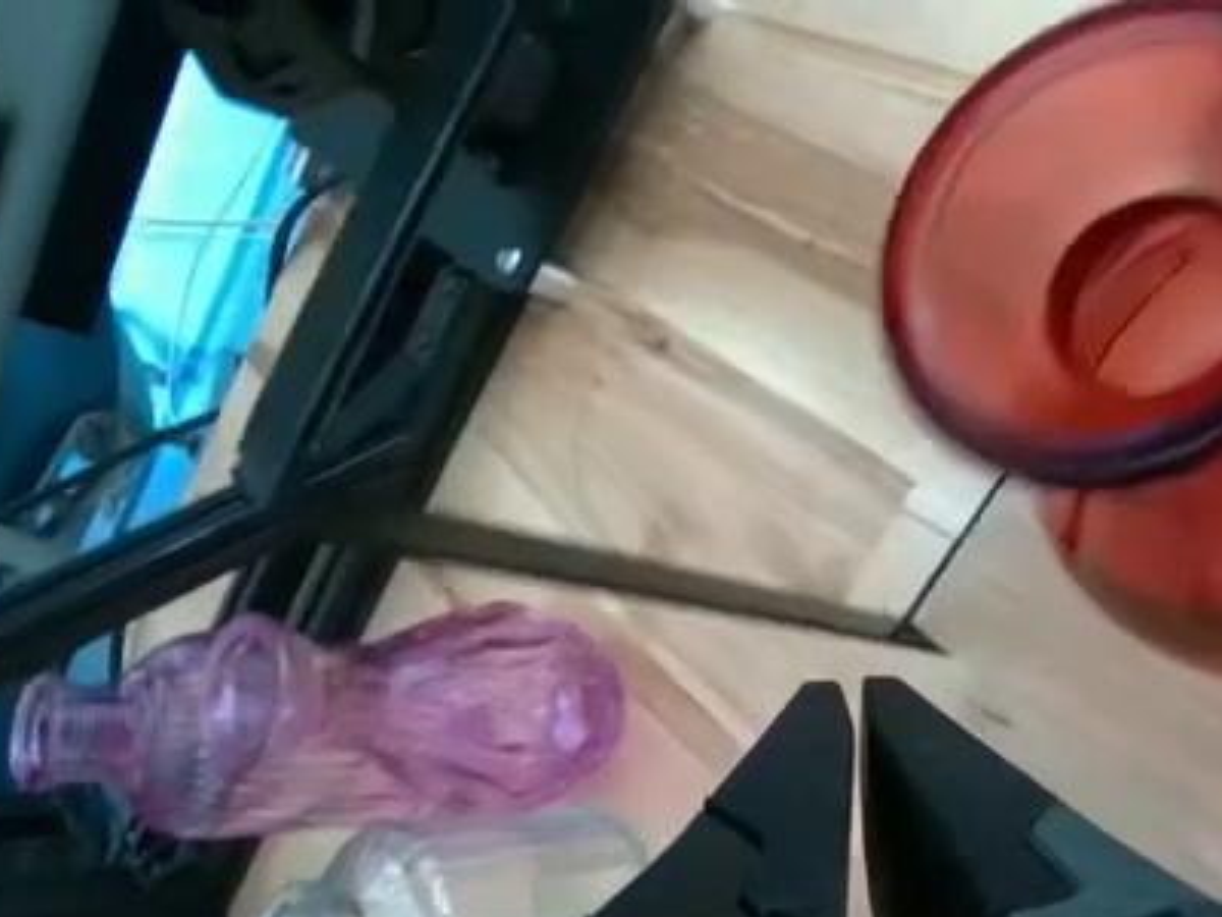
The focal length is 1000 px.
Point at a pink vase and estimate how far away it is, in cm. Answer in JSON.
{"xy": [264, 732], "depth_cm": 22.7}
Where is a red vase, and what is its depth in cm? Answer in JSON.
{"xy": [1202, 432], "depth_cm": 7.8}
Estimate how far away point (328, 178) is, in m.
0.451
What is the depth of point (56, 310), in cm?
59.1
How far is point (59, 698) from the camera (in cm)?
26.2
